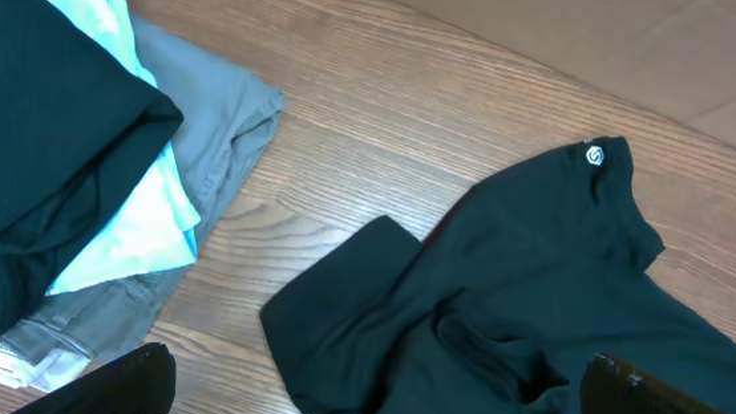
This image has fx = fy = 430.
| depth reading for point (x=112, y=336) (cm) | 29.1 |
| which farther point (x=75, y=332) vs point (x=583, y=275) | point (x=583, y=275) |
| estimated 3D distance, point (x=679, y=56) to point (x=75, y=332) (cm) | 55.2 |
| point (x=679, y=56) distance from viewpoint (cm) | 40.5 |
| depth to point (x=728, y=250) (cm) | 48.3 |
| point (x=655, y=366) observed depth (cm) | 43.5 |
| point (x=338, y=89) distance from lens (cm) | 43.4 |
